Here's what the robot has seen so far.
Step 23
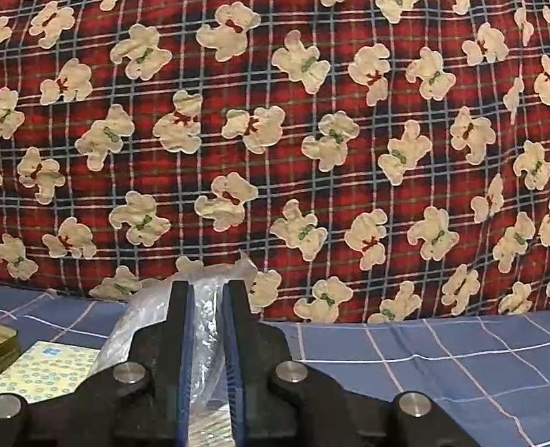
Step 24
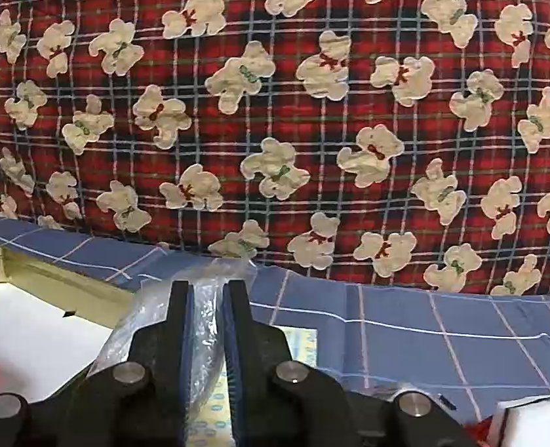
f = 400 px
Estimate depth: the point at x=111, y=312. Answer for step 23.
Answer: Depth: 46.9 centimetres.
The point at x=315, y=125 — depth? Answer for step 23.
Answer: 47.9 centimetres from the camera.
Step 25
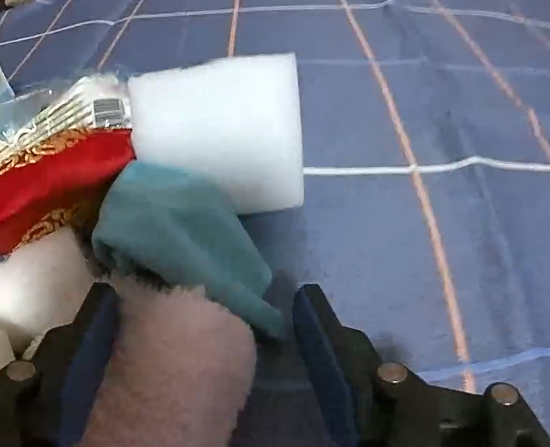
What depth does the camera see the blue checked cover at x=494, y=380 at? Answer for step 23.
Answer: Roughly 35.8 centimetres from the viewpoint.
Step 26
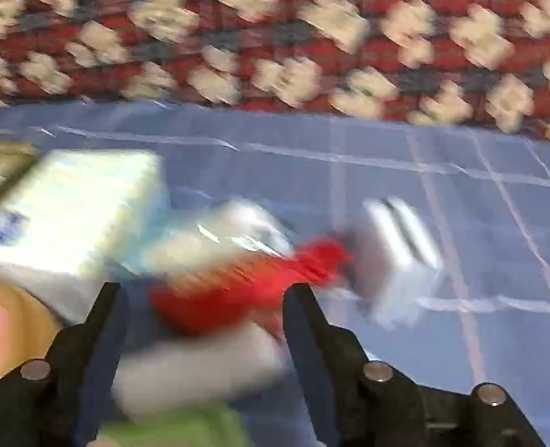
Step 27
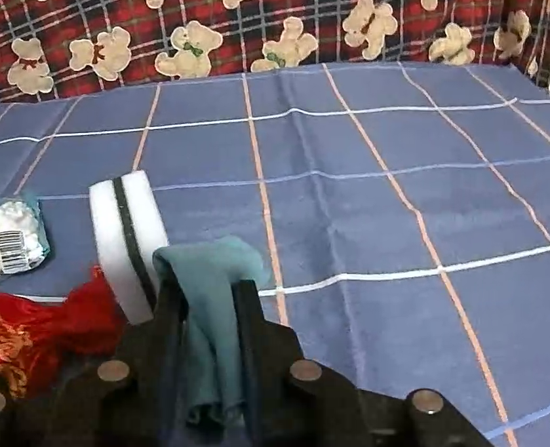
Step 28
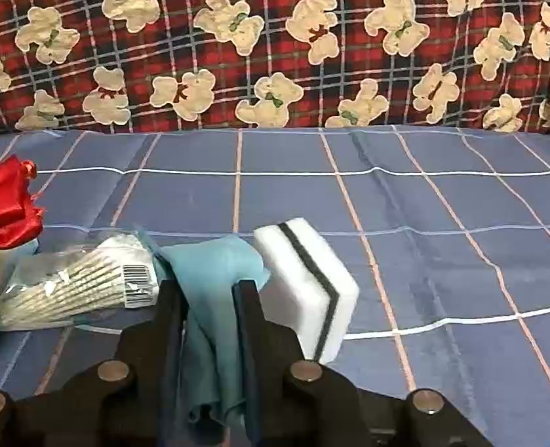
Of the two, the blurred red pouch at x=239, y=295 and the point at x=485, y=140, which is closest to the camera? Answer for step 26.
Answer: It looks like the blurred red pouch at x=239, y=295 is nearer.
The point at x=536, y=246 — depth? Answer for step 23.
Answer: Close to 53.1 centimetres.
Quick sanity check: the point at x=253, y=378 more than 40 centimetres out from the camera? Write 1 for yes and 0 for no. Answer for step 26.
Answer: 0
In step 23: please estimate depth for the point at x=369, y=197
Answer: 51.0 centimetres, roughly.
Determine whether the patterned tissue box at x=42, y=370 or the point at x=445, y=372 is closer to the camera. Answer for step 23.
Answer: That would be the patterned tissue box at x=42, y=370.
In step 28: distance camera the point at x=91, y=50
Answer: 36.9 centimetres from the camera.
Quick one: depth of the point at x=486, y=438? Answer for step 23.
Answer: Somewhere near 26.3 centimetres.
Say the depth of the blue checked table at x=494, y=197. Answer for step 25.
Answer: 16.5 centimetres.
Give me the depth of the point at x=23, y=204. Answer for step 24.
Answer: Maybe 53.3 centimetres.
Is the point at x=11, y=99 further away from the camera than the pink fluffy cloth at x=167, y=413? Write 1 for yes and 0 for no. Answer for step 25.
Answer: 1
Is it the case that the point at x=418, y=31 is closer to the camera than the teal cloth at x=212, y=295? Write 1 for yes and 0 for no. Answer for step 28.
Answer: 0
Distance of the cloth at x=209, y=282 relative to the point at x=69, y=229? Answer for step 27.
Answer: I get 16.5 centimetres.
